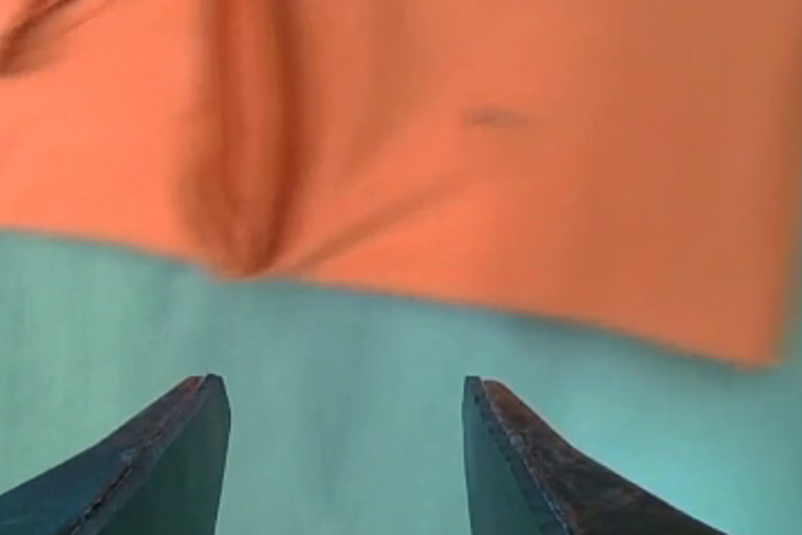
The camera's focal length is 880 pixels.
Distance from the fingertips to the orange cloth at (431,23): 151 millimeters.
